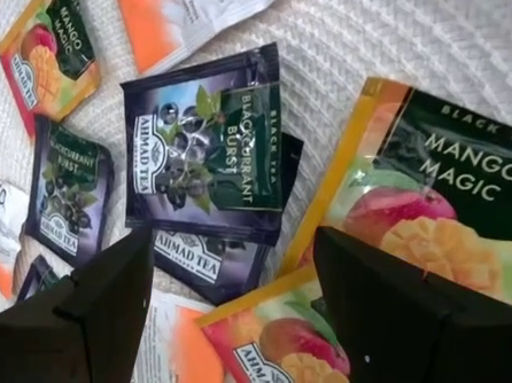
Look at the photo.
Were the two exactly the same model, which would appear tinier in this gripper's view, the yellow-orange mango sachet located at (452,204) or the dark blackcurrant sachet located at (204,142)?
the dark blackcurrant sachet
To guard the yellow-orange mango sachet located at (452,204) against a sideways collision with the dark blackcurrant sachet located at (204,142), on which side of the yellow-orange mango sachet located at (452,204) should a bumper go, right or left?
left
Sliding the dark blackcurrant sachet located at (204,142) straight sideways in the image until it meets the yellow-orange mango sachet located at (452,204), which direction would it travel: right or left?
right
